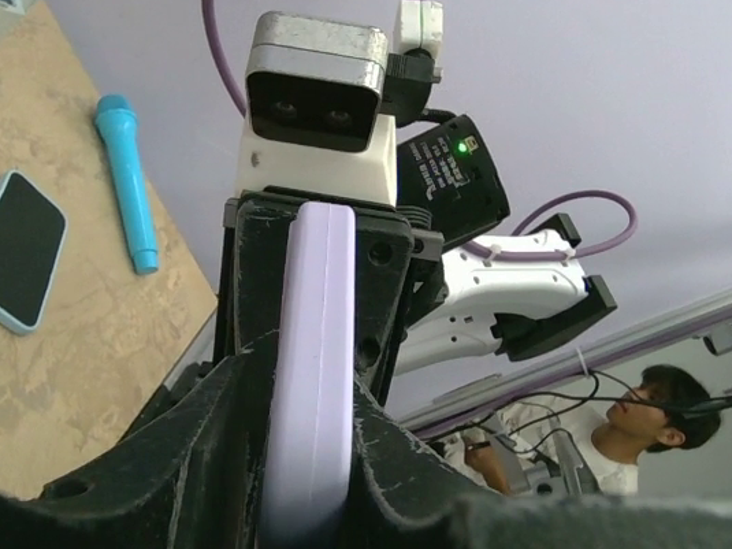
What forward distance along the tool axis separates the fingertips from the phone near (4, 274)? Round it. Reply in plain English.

Depth-wise, along the approach, the phone near (4, 274) lies in front of the fingers by 0.23m.

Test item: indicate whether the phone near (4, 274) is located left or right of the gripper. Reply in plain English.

Relative to my fingers, the phone near (4, 274) is on my left.

